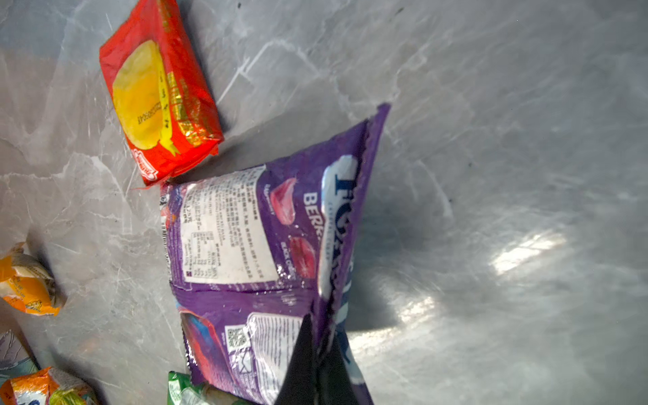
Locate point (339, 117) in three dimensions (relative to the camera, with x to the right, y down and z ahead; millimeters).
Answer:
(11, -36, 110)

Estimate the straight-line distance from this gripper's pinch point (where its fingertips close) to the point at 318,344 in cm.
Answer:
2.2

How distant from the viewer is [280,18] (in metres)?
0.113

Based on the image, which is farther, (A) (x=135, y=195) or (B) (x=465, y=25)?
(A) (x=135, y=195)

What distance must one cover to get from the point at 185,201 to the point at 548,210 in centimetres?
15.9

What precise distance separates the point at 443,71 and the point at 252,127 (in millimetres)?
96

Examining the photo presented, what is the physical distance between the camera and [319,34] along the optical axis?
0.352 feet

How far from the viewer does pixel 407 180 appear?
10.3cm

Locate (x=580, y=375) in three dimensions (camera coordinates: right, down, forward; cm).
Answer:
(10.4, 6.5, 8.9)

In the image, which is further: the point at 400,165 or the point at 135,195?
the point at 135,195

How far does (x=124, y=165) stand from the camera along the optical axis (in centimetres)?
18.3

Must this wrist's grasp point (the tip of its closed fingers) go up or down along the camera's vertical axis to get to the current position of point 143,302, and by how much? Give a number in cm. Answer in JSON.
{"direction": "down", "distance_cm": 3.7}

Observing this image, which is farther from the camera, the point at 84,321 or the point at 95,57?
the point at 84,321

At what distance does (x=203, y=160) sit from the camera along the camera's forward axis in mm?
149

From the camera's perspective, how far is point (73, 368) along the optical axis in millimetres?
295

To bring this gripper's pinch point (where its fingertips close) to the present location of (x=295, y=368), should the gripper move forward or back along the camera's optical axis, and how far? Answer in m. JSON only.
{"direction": "back", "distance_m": 0.029}

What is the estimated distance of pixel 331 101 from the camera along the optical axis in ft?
0.361

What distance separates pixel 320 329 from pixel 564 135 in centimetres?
10.6

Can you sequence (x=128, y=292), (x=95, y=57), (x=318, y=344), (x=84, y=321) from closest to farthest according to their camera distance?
(x=318, y=344) → (x=95, y=57) → (x=128, y=292) → (x=84, y=321)

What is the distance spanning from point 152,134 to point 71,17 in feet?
0.484

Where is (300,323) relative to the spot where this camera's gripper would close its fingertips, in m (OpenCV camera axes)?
(-0.007, -0.004, -0.004)

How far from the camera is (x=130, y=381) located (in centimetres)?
23.9

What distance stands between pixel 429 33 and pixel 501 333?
12.1 cm

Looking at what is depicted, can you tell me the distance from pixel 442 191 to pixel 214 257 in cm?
10.8

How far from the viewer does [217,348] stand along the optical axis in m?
0.118

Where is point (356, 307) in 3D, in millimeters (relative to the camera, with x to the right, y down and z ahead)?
(21, 55, 123)

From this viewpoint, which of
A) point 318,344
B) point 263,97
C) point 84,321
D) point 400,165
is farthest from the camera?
point 84,321
